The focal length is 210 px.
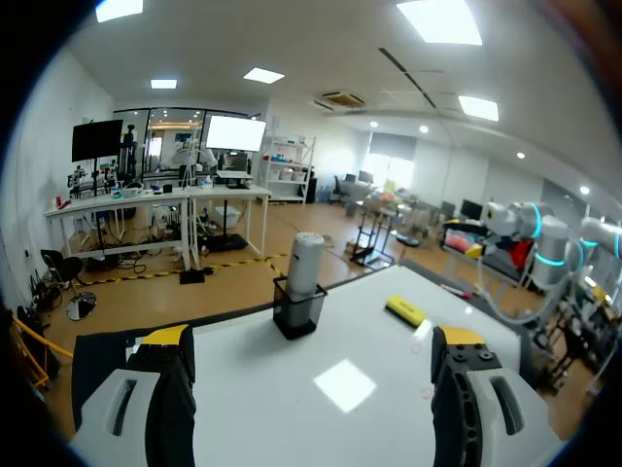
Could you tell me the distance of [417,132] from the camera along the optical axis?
4.143m

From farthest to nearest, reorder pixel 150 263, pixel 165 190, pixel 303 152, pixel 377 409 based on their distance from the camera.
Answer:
pixel 303 152 → pixel 150 263 → pixel 165 190 → pixel 377 409

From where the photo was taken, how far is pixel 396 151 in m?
4.905

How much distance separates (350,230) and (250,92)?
3836 mm

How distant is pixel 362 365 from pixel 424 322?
239 mm

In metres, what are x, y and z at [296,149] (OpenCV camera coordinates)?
(-0.489, -2.342, 4.901)

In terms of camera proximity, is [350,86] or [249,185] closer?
[249,185]

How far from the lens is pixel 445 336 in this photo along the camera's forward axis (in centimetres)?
7.6

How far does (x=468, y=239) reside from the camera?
1.274 metres

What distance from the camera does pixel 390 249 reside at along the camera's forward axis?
3259mm

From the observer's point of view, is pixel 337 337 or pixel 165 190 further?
pixel 165 190

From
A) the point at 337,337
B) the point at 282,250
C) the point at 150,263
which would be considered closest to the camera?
the point at 337,337

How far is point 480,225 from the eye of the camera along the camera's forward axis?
43.2cm

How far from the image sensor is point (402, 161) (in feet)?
15.848

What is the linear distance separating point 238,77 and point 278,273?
3.598 metres

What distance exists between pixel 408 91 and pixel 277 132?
10.357 feet

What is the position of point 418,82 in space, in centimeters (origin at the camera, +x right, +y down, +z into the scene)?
(142.7, -221.2, 196.5)

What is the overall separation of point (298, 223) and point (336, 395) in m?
3.525

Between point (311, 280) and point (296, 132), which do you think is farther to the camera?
point (296, 132)

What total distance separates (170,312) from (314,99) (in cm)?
469.0

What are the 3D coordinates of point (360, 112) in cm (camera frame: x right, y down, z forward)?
(102.6, -299.1, 405.4)

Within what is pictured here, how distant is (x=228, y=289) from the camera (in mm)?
1623

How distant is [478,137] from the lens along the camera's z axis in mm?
2770
